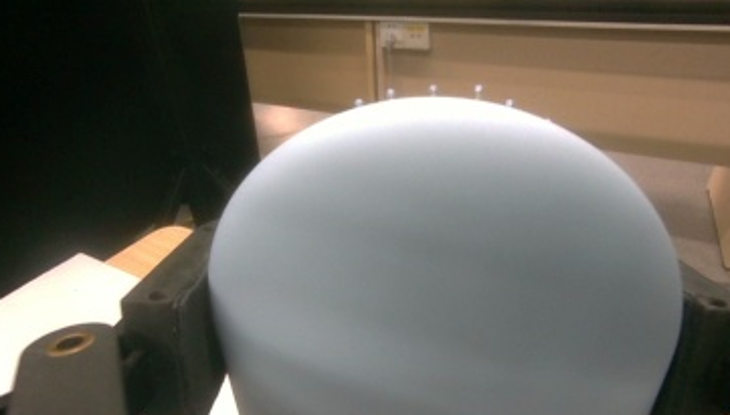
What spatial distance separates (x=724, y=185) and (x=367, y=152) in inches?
78.70

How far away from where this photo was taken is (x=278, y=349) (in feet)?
0.23

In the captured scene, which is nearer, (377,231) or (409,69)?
(377,231)

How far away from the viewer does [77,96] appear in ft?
3.67

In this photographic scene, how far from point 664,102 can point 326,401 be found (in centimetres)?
152.4

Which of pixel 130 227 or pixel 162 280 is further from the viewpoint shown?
pixel 130 227

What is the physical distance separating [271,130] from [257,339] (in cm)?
241.4

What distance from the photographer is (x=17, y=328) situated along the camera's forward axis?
35.0 centimetres

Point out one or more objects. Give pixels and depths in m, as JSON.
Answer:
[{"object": "pale blue ball", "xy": [447, 280], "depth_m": 0.063}, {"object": "wall socket", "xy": [401, 35], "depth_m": 1.503}]

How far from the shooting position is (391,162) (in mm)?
64

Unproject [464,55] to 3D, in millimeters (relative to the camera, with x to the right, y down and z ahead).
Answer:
(332, -508, 1468)

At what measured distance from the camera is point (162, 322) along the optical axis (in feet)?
0.23

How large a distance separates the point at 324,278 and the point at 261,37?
1.89m

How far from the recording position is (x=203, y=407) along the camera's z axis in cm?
7.6

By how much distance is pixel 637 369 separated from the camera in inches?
2.59

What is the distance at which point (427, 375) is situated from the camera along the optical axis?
0.07m

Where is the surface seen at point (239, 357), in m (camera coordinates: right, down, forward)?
(-0.022, 0.026, 0.076)
